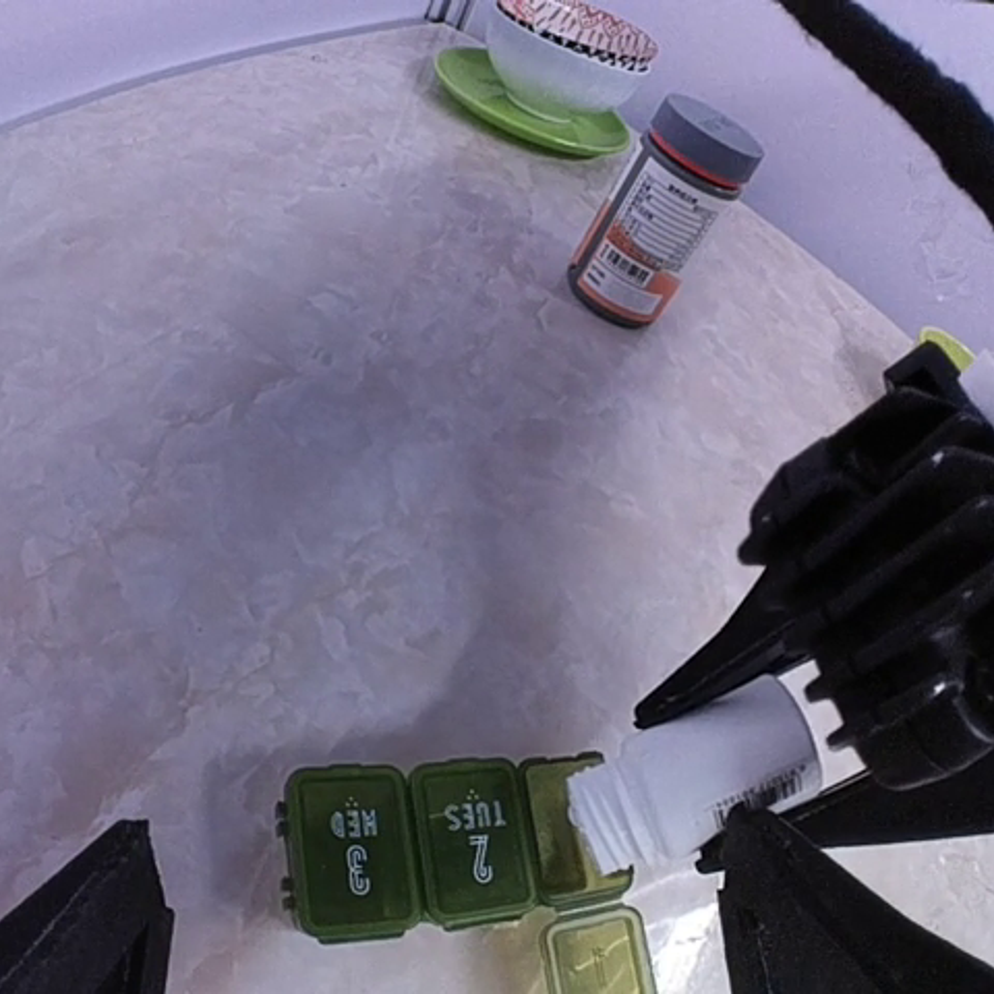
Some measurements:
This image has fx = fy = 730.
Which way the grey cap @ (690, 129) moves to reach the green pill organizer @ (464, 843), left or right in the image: left.
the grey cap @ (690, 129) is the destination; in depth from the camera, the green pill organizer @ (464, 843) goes farther
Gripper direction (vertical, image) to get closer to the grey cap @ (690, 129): up.
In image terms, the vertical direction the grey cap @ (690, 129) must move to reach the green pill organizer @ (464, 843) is down.
